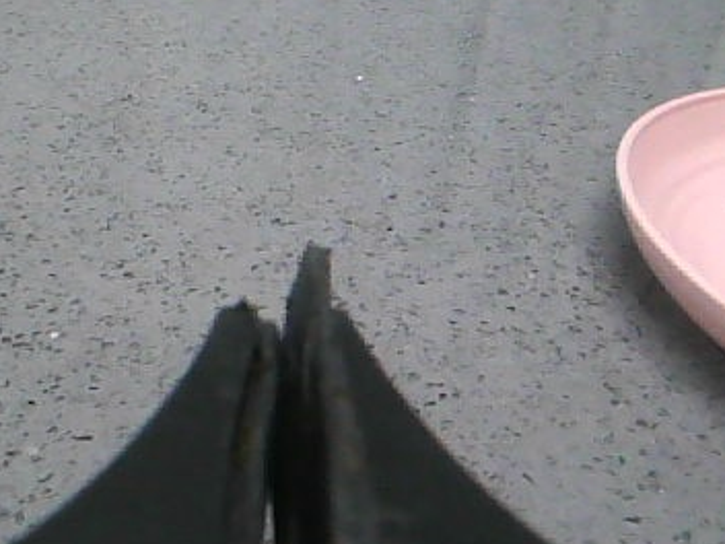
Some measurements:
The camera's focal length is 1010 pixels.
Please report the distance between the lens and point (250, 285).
0.265 m

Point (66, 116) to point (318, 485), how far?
0.276 m

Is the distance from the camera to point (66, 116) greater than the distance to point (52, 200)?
Yep

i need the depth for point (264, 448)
0.103 m

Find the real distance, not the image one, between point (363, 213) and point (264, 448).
0.203 m

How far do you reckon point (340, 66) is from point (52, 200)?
0.152 m

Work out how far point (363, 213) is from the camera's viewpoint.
0.303 m

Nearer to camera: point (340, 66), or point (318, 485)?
Point (318, 485)

